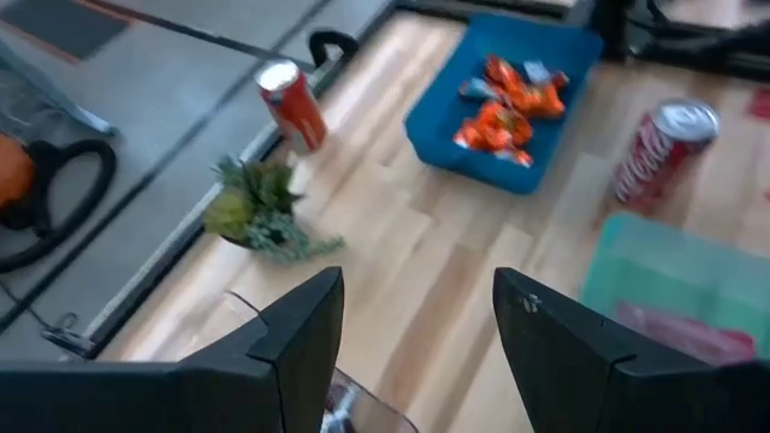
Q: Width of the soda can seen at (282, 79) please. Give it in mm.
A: 61 mm
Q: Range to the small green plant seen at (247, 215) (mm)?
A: 463 mm
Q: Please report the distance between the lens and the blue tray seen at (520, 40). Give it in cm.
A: 58.5 cm
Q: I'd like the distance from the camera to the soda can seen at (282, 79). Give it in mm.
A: 502 mm
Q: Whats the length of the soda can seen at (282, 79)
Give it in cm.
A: 13.1 cm
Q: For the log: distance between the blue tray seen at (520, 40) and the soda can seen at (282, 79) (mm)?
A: 358 mm
